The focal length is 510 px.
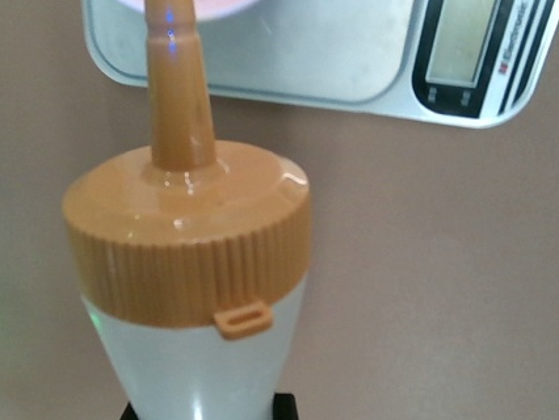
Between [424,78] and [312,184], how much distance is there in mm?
84

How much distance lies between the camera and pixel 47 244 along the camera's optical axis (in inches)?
13.44

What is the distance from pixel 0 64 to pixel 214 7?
210 mm

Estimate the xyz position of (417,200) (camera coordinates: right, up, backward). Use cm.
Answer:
(7.4, 0.5, -27.9)

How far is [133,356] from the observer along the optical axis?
0.305ft

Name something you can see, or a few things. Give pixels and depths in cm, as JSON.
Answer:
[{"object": "scale", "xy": [378, 38], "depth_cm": 21.3}, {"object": "bottle", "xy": [201, 407], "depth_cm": 9.7}, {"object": "orange cap", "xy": [188, 250], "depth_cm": 7.9}]

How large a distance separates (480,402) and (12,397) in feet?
1.256

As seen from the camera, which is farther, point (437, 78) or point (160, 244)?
point (437, 78)

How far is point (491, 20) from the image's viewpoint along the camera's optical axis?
0.217 metres

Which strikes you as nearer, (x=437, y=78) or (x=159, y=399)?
(x=159, y=399)

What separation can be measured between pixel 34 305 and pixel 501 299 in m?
0.322

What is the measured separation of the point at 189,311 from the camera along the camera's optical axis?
84 mm

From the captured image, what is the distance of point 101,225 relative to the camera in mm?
83

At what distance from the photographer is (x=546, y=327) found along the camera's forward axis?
11.78 inches

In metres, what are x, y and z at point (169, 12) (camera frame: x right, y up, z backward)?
(-0.018, 0.033, -0.085)

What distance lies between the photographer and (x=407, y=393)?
0.340 m

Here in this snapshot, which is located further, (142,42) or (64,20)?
(64,20)

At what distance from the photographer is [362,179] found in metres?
0.279
